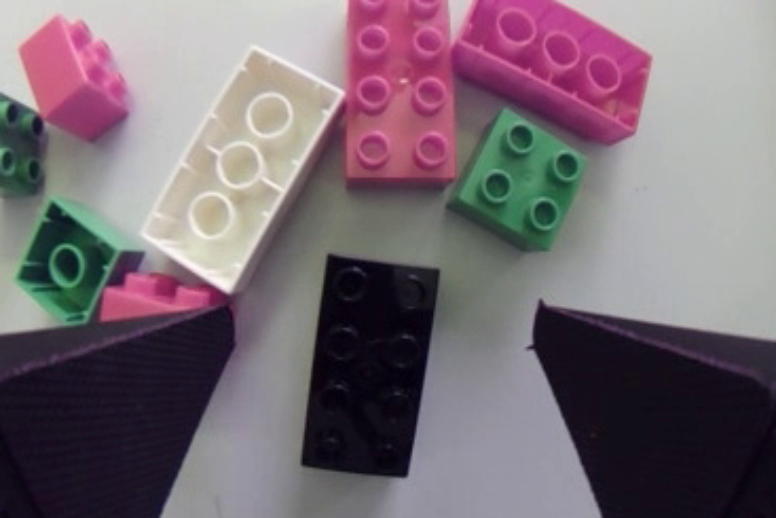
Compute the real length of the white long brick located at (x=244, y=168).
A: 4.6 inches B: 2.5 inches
B
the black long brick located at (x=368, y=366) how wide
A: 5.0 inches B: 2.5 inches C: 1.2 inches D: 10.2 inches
C
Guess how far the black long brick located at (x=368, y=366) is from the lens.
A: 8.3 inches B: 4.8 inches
B
